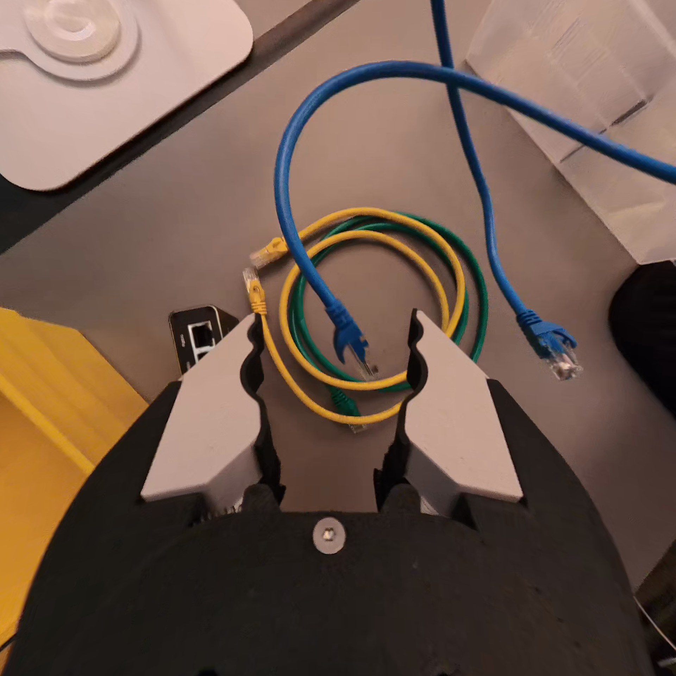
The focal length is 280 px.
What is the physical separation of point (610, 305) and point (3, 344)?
17.66 inches

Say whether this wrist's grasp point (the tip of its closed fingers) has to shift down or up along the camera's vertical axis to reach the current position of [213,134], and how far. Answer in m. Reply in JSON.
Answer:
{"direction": "up", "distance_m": 0.152}

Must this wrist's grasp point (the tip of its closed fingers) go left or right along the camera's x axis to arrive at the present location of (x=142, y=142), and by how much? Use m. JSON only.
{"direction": "left", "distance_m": 0.154}

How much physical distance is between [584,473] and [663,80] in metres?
0.31

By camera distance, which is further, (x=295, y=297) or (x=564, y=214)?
(x=564, y=214)

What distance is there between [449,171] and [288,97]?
155 millimetres

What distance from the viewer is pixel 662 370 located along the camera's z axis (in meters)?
0.26

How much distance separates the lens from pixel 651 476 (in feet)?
0.90

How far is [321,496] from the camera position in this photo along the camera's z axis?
23.1 cm

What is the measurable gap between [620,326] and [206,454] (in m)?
0.36

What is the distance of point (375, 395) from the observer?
0.792ft

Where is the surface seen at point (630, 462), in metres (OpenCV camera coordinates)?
(0.282, 0.120, 0.273)

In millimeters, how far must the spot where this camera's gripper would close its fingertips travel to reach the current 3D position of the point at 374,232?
116

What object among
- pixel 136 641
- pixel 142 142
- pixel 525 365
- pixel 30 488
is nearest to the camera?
pixel 136 641

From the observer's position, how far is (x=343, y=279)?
24.3 cm

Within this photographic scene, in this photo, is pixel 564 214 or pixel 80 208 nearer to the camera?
pixel 80 208

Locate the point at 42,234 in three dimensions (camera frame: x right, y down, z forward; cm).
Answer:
(-22.0, -7.7, 21.1)

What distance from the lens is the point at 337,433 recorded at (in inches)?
9.28

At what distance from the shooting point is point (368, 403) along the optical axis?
0.788 feet

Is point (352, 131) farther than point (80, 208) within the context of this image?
Yes

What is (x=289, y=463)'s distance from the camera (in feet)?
0.75

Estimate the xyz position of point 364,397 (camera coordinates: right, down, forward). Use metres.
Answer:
(0.023, 0.050, 0.240)

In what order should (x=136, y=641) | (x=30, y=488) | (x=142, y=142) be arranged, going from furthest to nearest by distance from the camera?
1. (x=142, y=142)
2. (x=30, y=488)
3. (x=136, y=641)

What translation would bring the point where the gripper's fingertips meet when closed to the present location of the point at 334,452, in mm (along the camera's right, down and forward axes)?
(-2, 109, 82)

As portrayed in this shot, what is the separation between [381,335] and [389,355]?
18 millimetres

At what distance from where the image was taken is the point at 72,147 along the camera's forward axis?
0.21 metres

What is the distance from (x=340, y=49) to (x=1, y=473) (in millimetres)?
426
